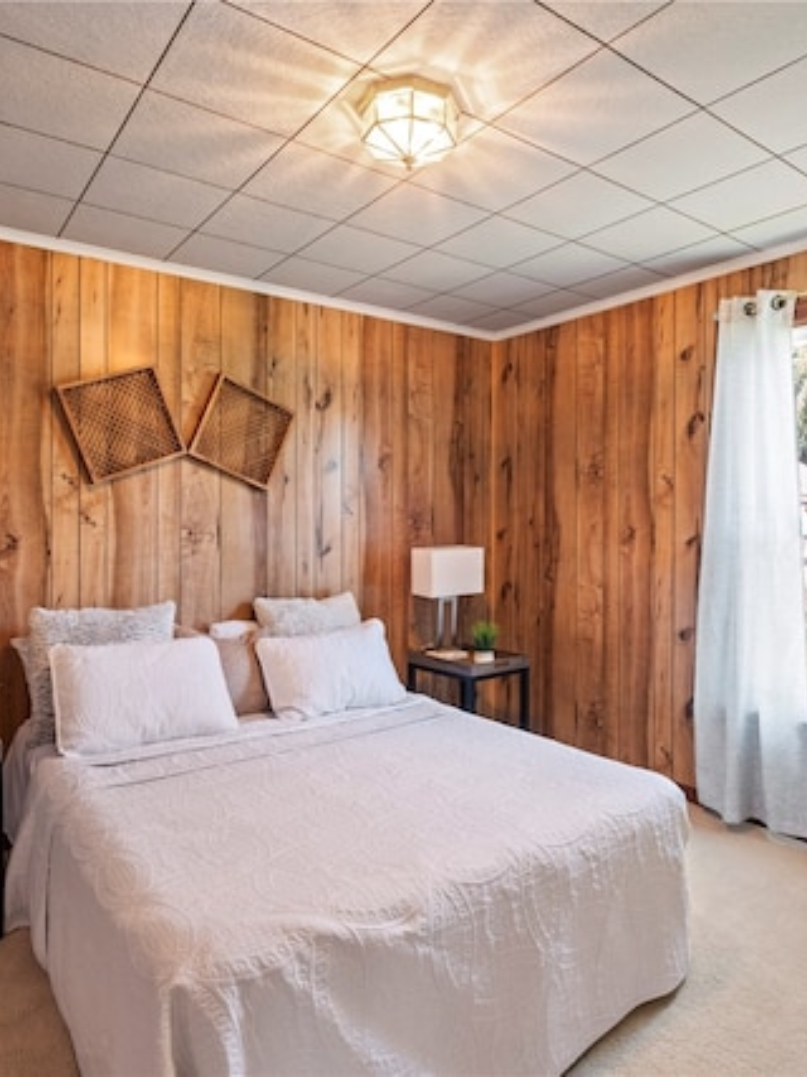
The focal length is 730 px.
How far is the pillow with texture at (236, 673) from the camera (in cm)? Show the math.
Edge pixels: (230, 619), (249, 716)
Real size ≈ 40.6 cm
Size in the image = sqrt((249 - 230)^2 + (716 - 619)^2) = 99 px
Distance from the camera = focal length * real size / size in the image = 730 * 40.6 / 99 = 299.4 cm
